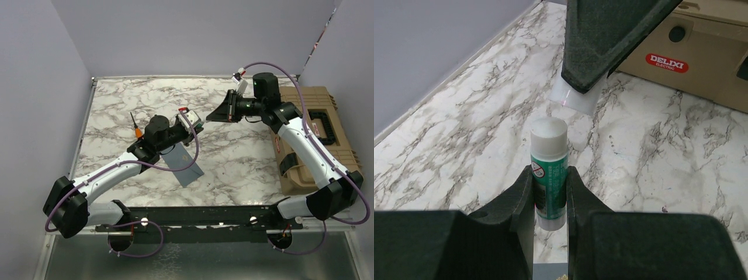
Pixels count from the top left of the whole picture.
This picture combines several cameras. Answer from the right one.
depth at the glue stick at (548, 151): 107 mm.
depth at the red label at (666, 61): 425 mm.
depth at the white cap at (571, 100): 90 mm.
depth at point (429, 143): 481 mm.
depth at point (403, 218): 34 mm.
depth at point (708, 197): 354 mm.
